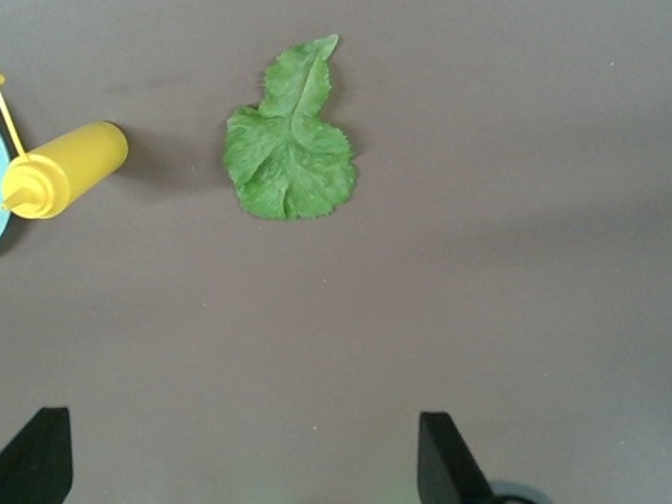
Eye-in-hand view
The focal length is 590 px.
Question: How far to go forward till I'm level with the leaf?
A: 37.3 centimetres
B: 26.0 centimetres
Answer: A

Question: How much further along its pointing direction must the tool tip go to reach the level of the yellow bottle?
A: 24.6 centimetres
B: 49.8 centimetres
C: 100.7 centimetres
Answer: A

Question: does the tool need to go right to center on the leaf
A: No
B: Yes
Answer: B

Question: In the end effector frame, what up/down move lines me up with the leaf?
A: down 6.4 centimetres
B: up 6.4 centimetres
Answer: B

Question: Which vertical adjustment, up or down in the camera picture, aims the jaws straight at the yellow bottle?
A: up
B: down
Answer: A

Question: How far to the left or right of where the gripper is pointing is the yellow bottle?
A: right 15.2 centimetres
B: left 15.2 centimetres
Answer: B

